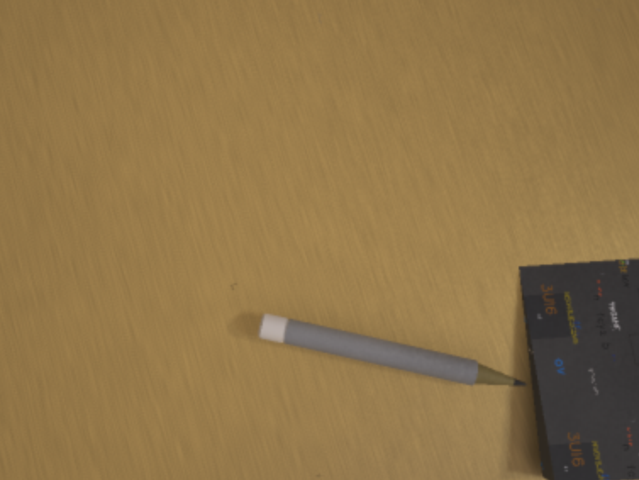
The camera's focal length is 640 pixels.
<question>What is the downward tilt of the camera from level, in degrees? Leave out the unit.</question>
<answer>83</answer>
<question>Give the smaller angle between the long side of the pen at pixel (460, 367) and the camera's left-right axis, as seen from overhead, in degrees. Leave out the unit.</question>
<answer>12</answer>
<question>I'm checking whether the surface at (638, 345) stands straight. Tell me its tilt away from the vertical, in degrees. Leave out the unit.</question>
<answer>81</answer>
